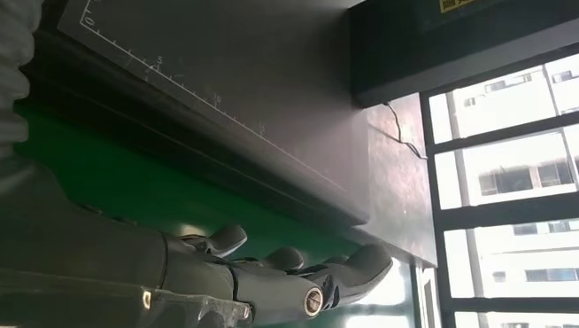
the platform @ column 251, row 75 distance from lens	28.1 cm.
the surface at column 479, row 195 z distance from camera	199.0 cm.
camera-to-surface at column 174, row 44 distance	22.7 cm.
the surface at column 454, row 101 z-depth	224.4 cm.
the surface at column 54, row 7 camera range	17.3 cm.
